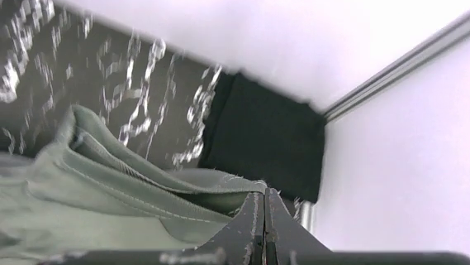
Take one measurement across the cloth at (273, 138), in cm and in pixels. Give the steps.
True size ~ 26.4 cm
Opposite edges: (208, 115), (322, 156)
Size in the image = sqrt((322 - 208)**2 + (156 - 115)**2) = 121 px
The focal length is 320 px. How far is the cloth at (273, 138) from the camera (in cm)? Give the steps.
Distance = focal length * true size / size in the image = 320 * 26.4 / 121 = 69.8 cm
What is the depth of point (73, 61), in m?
0.587
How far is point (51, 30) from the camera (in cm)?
58.5
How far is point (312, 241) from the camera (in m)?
0.087
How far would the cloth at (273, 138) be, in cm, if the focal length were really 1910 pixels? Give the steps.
Distance = focal length * true size / size in the image = 1910 * 26.4 / 121 = 416.7 cm
